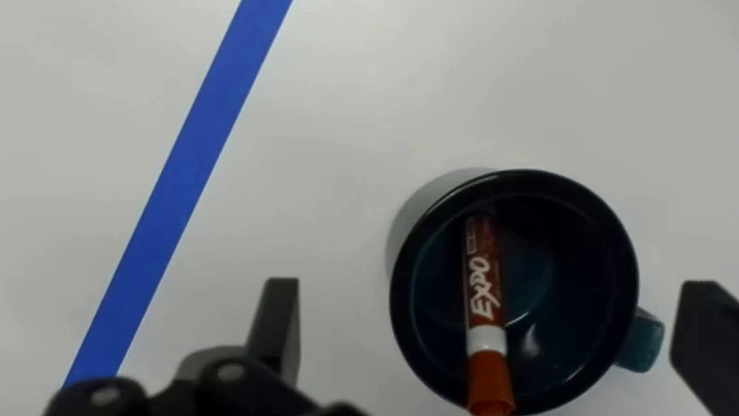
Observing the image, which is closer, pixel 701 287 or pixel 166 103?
pixel 701 287

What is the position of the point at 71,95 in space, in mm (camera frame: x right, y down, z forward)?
(-154, -58, 360)

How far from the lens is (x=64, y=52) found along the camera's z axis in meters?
0.357

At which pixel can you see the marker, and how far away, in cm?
(485, 291), 30.9 cm

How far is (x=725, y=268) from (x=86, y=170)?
0.346 metres

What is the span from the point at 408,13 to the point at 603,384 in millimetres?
228

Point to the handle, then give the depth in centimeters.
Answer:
(639, 341), 31.2 centimeters

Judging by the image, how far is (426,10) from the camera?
36.1 centimetres

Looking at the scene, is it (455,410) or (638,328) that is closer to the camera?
(638,328)

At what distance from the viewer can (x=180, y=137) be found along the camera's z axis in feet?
1.197

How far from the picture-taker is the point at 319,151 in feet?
1.208

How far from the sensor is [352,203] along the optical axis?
372 mm

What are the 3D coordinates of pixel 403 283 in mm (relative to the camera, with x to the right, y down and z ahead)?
(14, 31, 287)

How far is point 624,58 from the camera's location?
1.207ft

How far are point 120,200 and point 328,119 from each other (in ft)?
0.388

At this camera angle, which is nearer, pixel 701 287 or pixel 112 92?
pixel 701 287

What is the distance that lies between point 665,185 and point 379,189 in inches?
5.97

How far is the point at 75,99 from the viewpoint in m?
0.361

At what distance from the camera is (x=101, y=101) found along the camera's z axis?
1.185 ft
